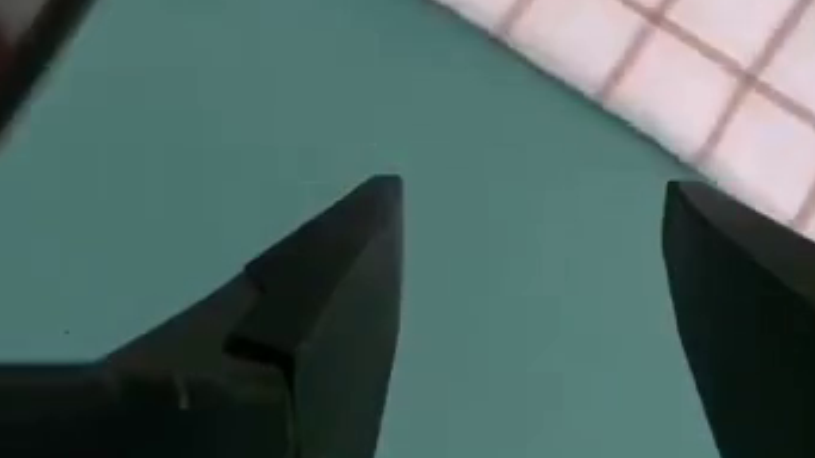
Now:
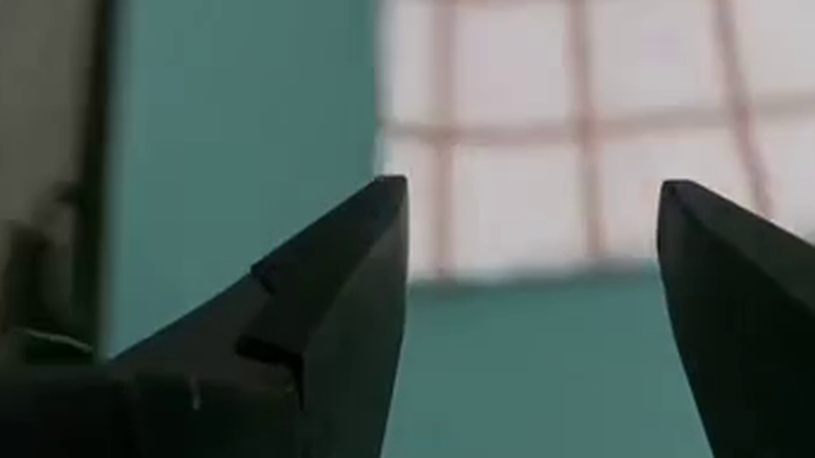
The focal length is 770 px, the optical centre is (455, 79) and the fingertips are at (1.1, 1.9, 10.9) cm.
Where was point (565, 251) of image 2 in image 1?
[489, 14]
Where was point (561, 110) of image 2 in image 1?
out of view
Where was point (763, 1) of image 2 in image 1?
out of view
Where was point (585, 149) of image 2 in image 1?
out of view
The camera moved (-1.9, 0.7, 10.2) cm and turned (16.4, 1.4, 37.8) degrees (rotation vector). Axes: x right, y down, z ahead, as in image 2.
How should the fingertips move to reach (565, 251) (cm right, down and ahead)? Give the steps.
Same point in image 1: (489, 14)
Lens distortion: small
Without the rotation = (489, 14) rotated by (-16.4, -1.4, -37.8) degrees = (495, 219)
Disparity in x = 495 - 565 = -70 px
Pixels from centre = 495 - 455 = 40 px
Depth = (focal length * move right - pixels from centre * move ahead) / disparity = (770 * (-1.9) - 40 * 10.2) / (-70) = (-1463 - 408) / (-70) = -1871 / (-70) = 26.7 cm
Right of the camera = (x - centre x) * depth / focal length = (565 - 455) * 26.7 / 770 = 3.8 cm
Down from the camera = (y - centre y) * depth / focal length = (251 - 79) * 26.7 / 770 = 6.0 cm
From the fingertips = (right, down, depth) - fingertips = (3.8, 6.0, 26.7) - (1.1, 1.9, 10.9) = (2.7, 4.1, 15.8) cm
Between the fingers? no
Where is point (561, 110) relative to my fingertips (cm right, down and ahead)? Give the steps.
Same point in image 1: out of view, so can't triangulate
Estimated depth ~ 29.6 cm
Right of the camera = (x - centre x) * depth / focal length = (561 - 455) * 29.6 / 770 = 4.1 cm
Down from the camera = (y - centre y) * depth / focal length = (110 - 79) * 29.6 / 770 = 1.2 cm
From the fingertips = (right, down, depth) - fingertips = (4.1, 1.2, 29.6) - (1.1, 1.9, 10.9) = (3.0, -0.7, 18.7) cm
Between the fingers? no
